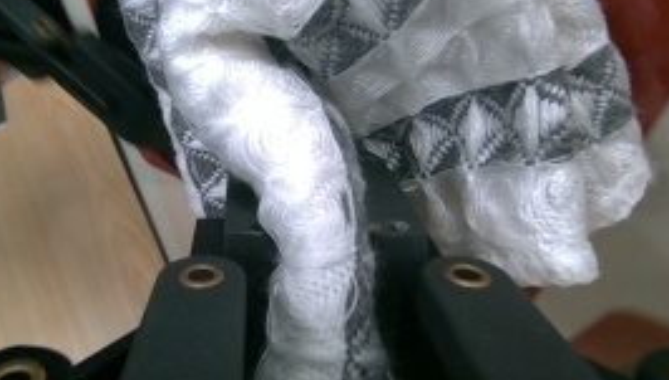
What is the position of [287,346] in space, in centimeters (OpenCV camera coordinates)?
(-0.6, 2.1, 7.5)

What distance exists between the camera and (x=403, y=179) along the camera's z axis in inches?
3.79

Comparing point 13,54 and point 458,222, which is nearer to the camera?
point 458,222

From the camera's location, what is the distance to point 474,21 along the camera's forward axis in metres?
0.081

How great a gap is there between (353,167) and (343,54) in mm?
18

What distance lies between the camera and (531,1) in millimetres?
82

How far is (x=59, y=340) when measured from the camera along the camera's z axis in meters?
0.330

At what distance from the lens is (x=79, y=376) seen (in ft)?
0.203

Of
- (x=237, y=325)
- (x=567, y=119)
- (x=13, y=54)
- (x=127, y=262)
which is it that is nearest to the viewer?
(x=237, y=325)

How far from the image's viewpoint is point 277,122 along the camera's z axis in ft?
0.251

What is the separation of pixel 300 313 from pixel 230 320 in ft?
0.041

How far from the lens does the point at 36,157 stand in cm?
38.5

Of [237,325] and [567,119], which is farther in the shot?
[567,119]

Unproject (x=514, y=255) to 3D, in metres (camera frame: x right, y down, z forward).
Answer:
(0.028, 0.010, 0.091)

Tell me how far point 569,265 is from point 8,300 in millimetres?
366

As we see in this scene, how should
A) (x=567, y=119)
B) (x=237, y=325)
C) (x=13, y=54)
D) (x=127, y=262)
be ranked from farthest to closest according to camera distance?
1. (x=127, y=262)
2. (x=13, y=54)
3. (x=567, y=119)
4. (x=237, y=325)

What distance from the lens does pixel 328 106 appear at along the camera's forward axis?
3.31 inches

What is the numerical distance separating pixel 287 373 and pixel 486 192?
41mm

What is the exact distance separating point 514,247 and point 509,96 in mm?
24

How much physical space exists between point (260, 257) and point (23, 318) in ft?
1.090

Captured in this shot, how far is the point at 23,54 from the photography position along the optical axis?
0.493ft

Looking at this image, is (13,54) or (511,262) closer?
(511,262)

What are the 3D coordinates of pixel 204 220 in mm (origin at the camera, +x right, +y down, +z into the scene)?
(-22, 5, 91)
